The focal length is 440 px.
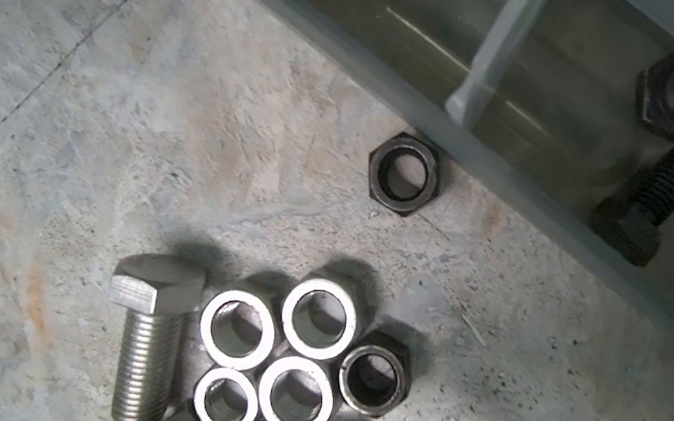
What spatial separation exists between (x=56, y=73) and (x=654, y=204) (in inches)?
7.57

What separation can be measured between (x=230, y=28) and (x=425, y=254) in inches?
3.66

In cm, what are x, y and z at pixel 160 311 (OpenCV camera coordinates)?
(-4.9, 2.8, 13.6)

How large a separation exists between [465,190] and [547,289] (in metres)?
0.04

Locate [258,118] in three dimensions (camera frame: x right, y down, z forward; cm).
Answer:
(-2.4, -2.8, 15.0)

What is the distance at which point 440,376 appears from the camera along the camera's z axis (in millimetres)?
134

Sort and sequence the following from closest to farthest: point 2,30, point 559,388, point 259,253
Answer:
point 559,388, point 259,253, point 2,30

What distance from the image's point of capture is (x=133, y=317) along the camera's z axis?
0.464 ft

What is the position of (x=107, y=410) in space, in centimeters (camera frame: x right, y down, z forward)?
(-7.8, 6.6, 16.6)

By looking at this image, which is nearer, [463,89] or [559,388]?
[463,89]

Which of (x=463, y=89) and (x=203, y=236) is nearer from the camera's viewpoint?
(x=463, y=89)

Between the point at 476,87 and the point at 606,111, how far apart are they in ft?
0.22

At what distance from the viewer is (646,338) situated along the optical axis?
11.6 centimetres

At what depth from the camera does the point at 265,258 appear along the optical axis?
15.0cm

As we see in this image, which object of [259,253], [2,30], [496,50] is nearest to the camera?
[496,50]

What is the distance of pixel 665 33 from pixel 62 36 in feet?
0.62

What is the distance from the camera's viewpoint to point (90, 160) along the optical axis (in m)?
0.17

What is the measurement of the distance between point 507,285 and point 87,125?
0.15 meters

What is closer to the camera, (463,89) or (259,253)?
(463,89)

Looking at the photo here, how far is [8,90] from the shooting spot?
0.17 m

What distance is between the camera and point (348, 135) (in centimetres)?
14.2

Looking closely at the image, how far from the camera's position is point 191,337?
0.515 feet

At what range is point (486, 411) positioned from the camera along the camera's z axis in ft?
0.42
